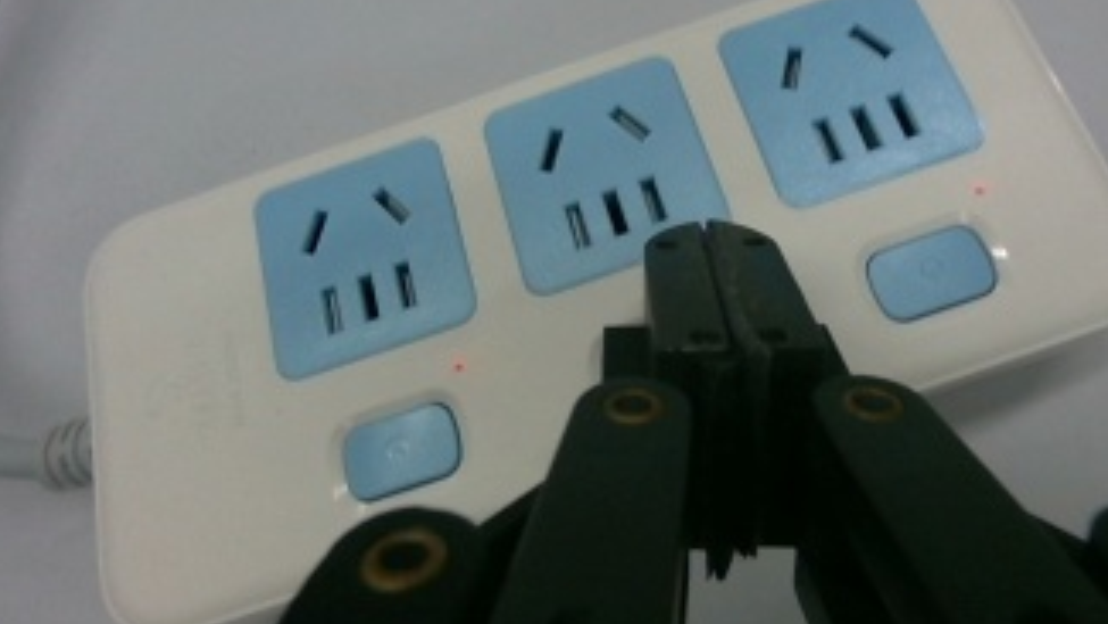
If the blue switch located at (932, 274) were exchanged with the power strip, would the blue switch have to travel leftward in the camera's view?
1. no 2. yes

2

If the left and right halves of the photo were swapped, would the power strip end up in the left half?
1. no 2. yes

1

